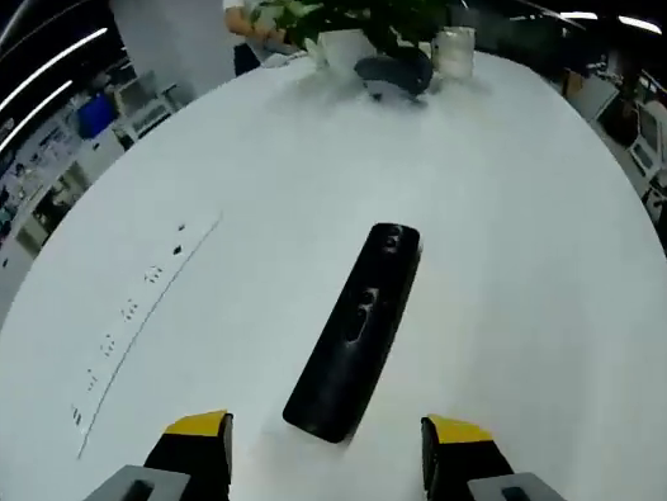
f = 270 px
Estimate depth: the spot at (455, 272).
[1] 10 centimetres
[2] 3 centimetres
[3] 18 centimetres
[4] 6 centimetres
[3]
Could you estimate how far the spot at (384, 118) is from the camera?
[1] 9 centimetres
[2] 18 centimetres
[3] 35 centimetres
[3]
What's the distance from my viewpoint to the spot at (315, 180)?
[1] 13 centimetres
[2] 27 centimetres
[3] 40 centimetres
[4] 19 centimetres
[2]
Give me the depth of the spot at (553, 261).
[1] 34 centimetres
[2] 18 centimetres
[2]
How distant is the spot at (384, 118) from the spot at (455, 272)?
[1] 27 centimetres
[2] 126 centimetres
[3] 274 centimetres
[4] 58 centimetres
[1]
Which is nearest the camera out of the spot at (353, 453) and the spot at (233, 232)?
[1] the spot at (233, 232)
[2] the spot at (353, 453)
[2]
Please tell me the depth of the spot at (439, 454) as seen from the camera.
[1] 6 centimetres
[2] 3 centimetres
[1]
